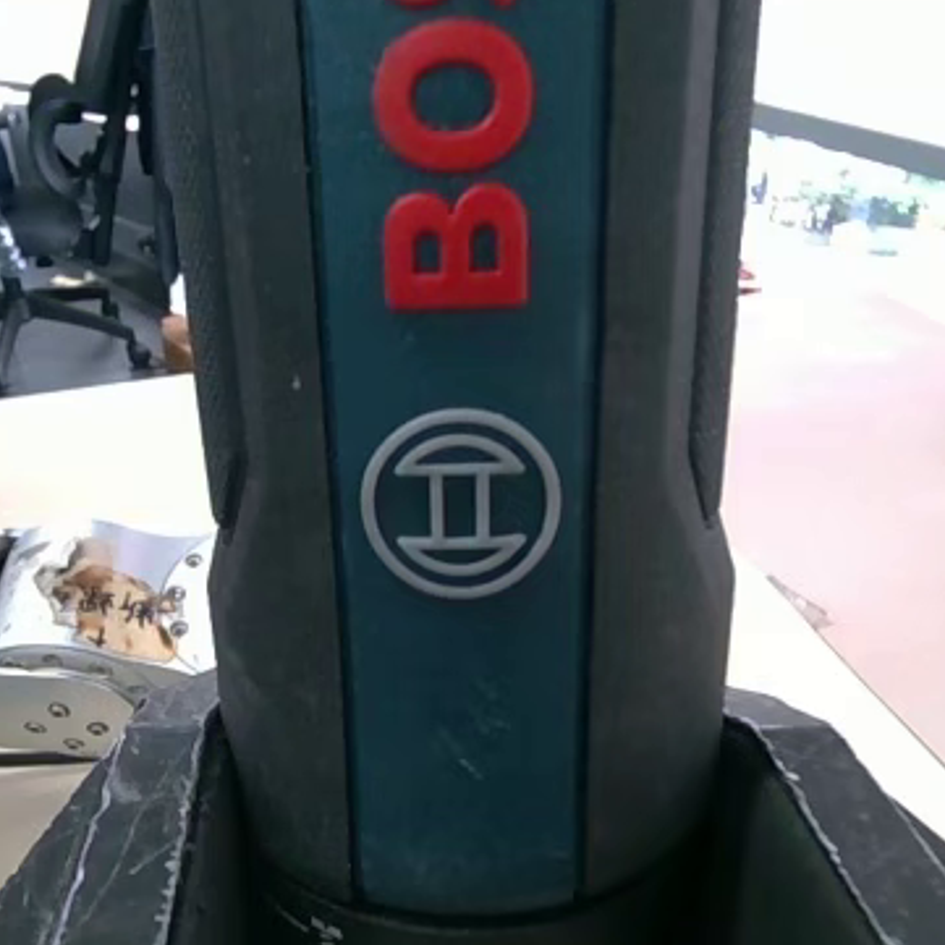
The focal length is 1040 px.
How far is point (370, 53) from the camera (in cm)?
5.6
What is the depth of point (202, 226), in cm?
6.2
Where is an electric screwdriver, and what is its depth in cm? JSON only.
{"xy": [456, 179], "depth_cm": 5.7}
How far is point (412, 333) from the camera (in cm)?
5.9
